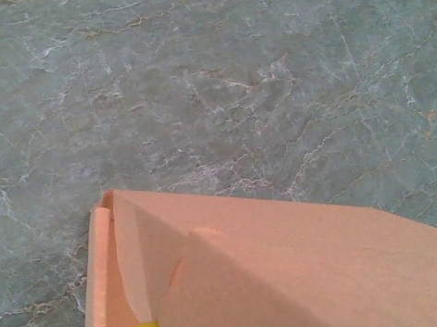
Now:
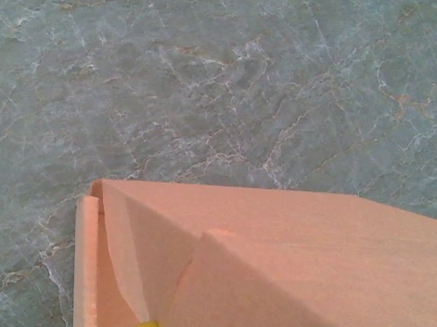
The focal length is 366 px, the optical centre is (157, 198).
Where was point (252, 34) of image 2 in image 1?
[277, 54]
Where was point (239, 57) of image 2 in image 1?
[264, 79]
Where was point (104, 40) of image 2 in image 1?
[129, 67]
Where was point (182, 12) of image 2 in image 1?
[206, 34]
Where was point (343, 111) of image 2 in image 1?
[370, 130]
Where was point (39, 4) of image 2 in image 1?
[65, 33]
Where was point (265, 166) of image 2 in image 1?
[290, 190]
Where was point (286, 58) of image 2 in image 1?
[311, 78]
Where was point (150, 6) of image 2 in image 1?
[175, 29]
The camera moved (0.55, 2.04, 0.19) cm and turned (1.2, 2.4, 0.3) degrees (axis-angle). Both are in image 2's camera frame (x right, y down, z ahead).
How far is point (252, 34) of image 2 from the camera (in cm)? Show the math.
Same point in image 1: (277, 54)
Lens distortion: small
With the camera's turn undone = (277, 54) rotated by (-1.2, -2.4, -0.3) degrees = (259, 64)
Disparity in y = 64 - 34 = 30 px
Pixels from centre = 64 - 198 = -134 px
Depth = (focal length × move down - pixels from centre × move ahead) / disparity = (366 × 2.04 - (-134) × 0.19) / 30 = (746.64 - (-25.46)) / 30 = 772.1 / 30 = 25.7 cm
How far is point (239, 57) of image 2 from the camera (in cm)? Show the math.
Same point in image 1: (264, 79)
Lens distortion: small
With the camera's turn undone = (264, 79) rotated by (-1.2, -2.4, -0.3) degrees = (246, 88)
Disparity in y = 88 - 57 = 31 px
Pixels from centre = 88 - 198 = -110 px
Depth = (focal length × move down - pixels from centre × move ahead) / disparity = (366 × 2.04 - (-110) × 0.19) / 31 = (746.64 - (-20.9)) / 31 = 767.54 / 31 = 24.8 cm
